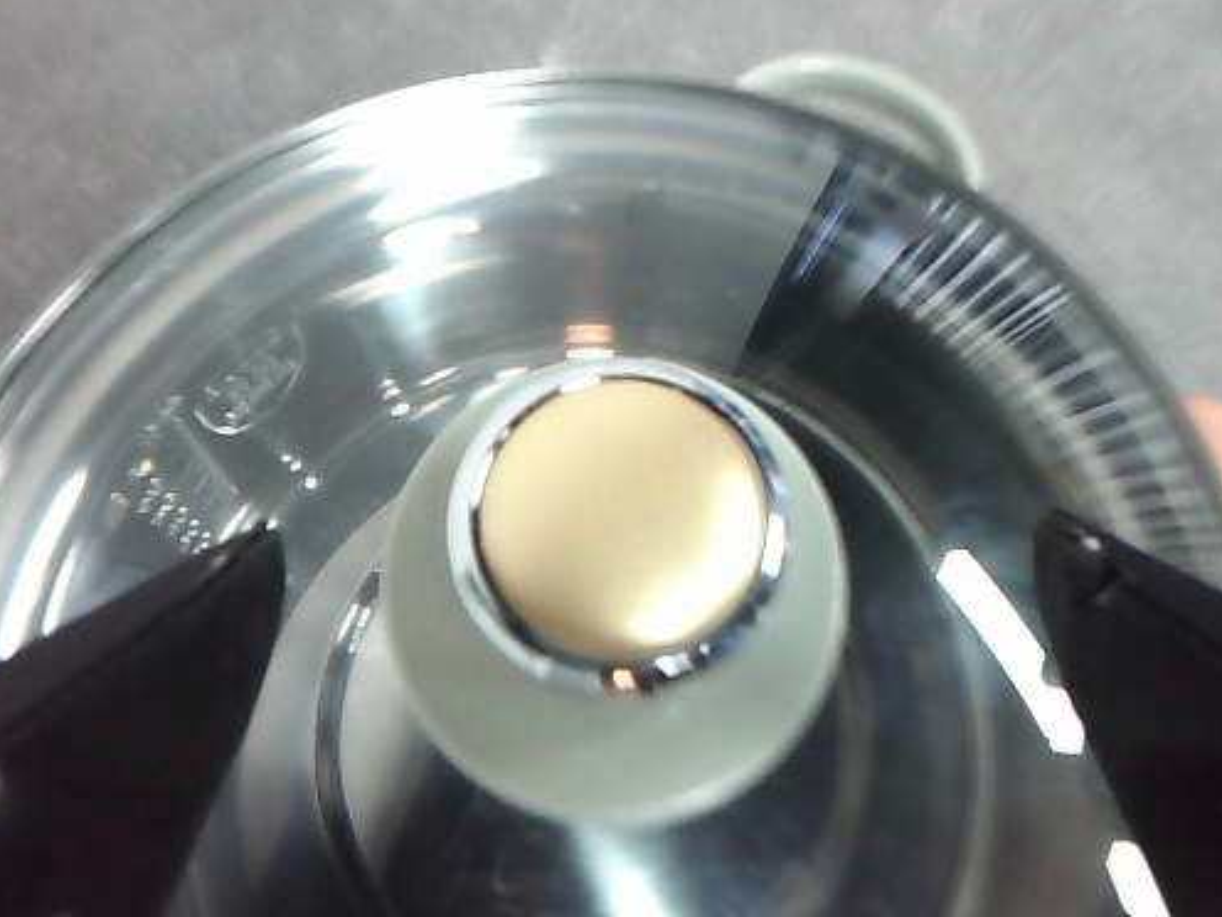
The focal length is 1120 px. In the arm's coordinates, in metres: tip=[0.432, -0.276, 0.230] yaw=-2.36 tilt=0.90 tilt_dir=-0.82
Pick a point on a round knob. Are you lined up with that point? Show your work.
Round knob: at (624, 509)
Spot straight below the gripper: (656, 598)
Error right in the picture ≈ -0.005 m
Error up in the picture ≈ 0.012 m
Picture right, in the arm's axes = (cos(yaw), sin(yaw)) = (cos(-2.36), sin(-2.36)) = (-0.710, -0.704)
Picture up, in the arm's axes = (-sin(yaw), cos(yaw)) = (0.704, -0.710)
Move = error right * picture right + error up * picture up = -0.005 * (-0.710, -0.704) + 0.012 * (0.704, -0.710) = (0.012, -0.005) m
Target = tip + move = (0.432, -0.276) + (0.012, -0.005) = (0.444, -0.281) m
Length of the move = sqrt(0.012^2 + (-0.005)^2) = 0.013 m
Lined up (within 0.02 m)? 0.013 < 0.02, so yes
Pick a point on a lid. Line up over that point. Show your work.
Lid: at (498, 324)
Spot straight below the gripper: (656, 598)
Error right in the picture ≈ -0.037 m
Error up in the picture ≈ 0.097 m
Picture right, in the arm's axes = (cos(yaw), sin(yaw)) = (cos(-2.36), sin(-2.36)) = (-0.710, -0.704)
Picture up, in the arm's axes = (-sin(yaw), cos(yaw)) = (0.704, -0.710)
Move = error right * picture right + error up * picture up = -0.037 * (-0.710, -0.704) + 0.097 * (0.704, -0.710) = (0.095, -0.043) m
Target = tip + move = (0.432, -0.276) + (0.095, -0.043) = (0.527, -0.319) m
Length of the move = sqrt(0.095^2 + (-0.043)^2) = 0.104 m
Already lined up (within 0.02 m)? 0.104 >= 0.02, so no
